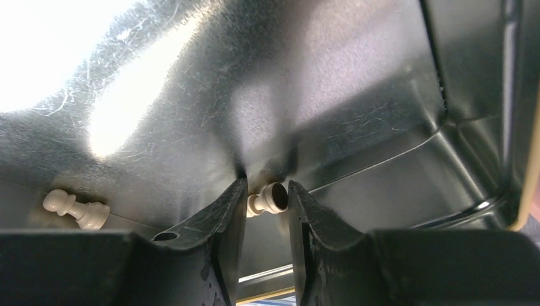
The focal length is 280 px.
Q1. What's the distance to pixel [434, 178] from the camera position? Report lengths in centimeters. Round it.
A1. 12 cm.

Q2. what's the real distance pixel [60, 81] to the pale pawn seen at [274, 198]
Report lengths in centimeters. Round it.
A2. 10 cm.

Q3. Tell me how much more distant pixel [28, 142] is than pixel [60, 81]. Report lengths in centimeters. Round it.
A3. 2 cm.

